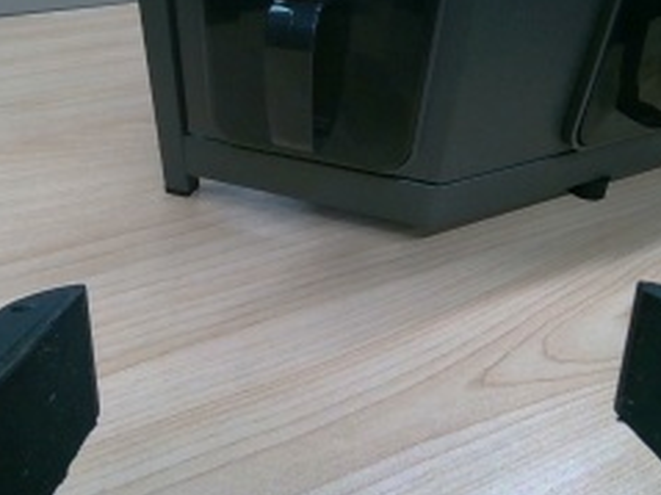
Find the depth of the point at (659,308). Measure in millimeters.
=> 90
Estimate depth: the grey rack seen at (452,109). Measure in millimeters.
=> 224
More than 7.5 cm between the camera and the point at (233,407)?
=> yep
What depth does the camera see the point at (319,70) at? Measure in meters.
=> 0.200
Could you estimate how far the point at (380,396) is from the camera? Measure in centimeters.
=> 18.9
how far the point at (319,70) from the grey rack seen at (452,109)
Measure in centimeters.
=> 5.4
